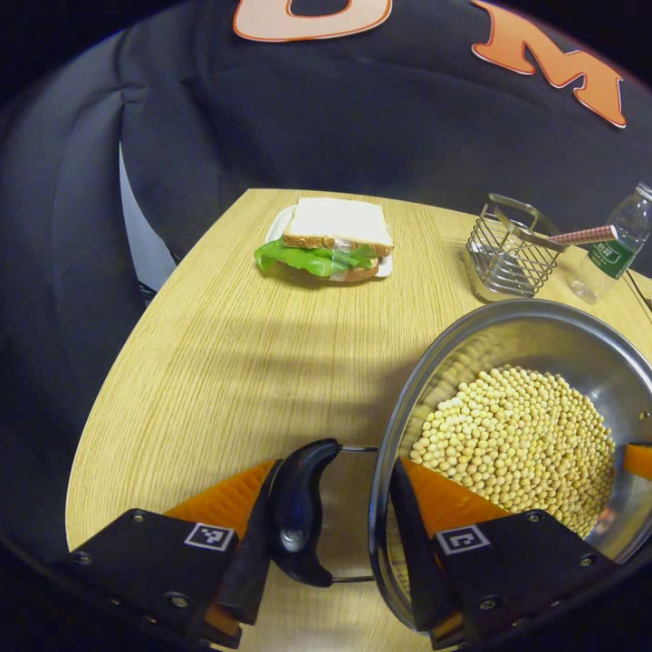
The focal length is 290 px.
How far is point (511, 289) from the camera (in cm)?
24.7
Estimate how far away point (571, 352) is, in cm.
17.4
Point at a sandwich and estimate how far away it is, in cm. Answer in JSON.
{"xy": [331, 243], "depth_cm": 23.5}
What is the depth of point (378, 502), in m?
0.094
